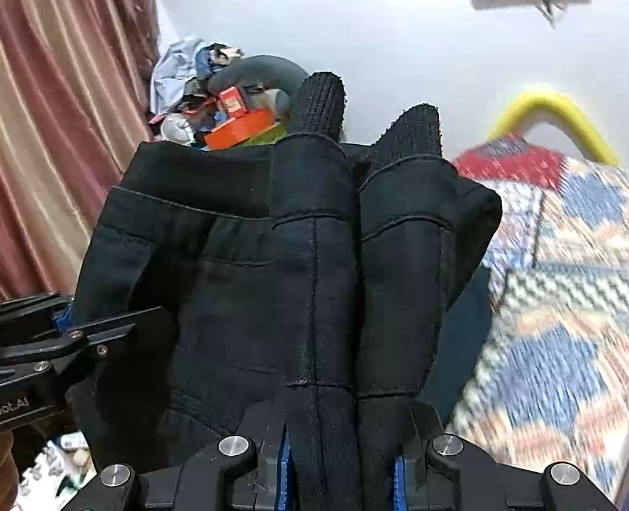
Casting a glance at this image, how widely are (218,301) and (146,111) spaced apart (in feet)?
6.179

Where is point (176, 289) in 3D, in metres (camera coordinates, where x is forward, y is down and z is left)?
(0.175, 0.015, 0.065)

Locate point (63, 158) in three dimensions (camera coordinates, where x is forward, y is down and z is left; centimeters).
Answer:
(136.6, -42.4, 107.0)

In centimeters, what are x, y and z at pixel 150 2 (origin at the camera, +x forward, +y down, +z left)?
(160.3, -134.5, 87.9)

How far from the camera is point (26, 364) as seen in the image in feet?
0.393

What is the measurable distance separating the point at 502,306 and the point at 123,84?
1846mm

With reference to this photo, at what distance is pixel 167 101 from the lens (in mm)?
1711

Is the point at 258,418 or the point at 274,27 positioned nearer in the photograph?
the point at 258,418

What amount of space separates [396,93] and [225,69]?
0.715 metres

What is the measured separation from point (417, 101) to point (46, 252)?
5.187 ft

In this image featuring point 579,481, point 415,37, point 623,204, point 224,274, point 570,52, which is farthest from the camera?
point 415,37

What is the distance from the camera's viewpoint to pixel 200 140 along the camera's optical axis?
1560mm

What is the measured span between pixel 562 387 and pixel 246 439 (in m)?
0.314

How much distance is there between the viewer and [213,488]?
0.062 meters

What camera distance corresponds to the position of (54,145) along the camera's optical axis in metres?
1.330

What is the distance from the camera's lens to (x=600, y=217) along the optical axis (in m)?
0.465

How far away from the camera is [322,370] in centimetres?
7.7

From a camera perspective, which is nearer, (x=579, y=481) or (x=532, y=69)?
(x=579, y=481)

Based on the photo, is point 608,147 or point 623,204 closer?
point 623,204

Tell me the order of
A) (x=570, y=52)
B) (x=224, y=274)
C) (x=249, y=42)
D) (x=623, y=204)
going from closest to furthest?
(x=224, y=274) < (x=623, y=204) < (x=570, y=52) < (x=249, y=42)

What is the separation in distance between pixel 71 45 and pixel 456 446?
6.495 feet

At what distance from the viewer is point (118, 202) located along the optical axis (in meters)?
0.166

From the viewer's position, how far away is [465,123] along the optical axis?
1.328 metres
